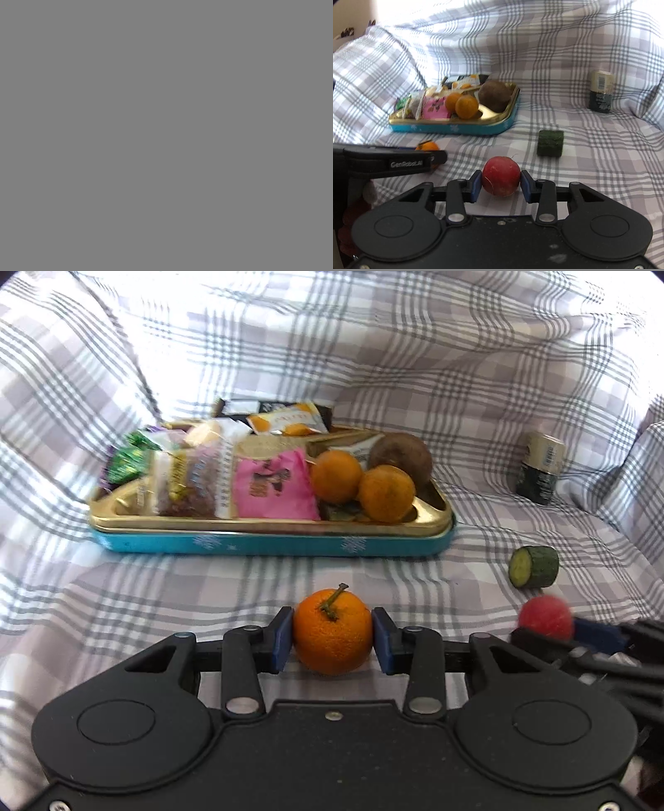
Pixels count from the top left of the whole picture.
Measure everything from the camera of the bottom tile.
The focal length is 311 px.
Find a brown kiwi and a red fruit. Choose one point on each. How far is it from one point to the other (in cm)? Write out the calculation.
Brown kiwi: pixel (400, 453), depth: about 24.4 cm
Red fruit: pixel (545, 618), depth: about 14.8 cm
Gap in the image plane: about 13.7 cm
Depth gap = 24.4 - 14.8 = 9.6 cm
Distance = sqrt(gap in the image plane^2 + depth gap^2) = sqrt(13.7^2 + 9.6^2) = 16.7 cm
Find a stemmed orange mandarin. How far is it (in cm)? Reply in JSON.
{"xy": [332, 630], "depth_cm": 12.7}
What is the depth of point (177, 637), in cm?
8.7
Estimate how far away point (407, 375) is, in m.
0.33
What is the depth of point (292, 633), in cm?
13.3
